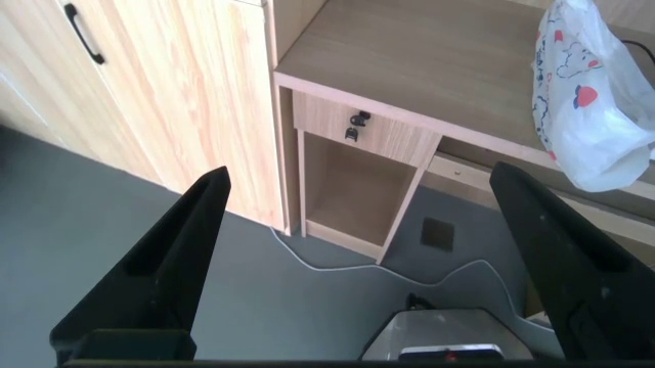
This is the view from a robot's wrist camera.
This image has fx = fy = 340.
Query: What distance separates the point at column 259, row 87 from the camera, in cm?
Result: 64.8 cm.
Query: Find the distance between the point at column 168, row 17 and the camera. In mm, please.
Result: I'd estimate 604 mm.
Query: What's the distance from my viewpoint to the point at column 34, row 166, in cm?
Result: Around 137.0 cm.
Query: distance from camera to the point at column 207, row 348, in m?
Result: Roughly 1.022 m from the viewpoint.
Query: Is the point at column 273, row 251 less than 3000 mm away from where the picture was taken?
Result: Yep.
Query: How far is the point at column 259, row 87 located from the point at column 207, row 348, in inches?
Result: Around 31.8 in, point to point.
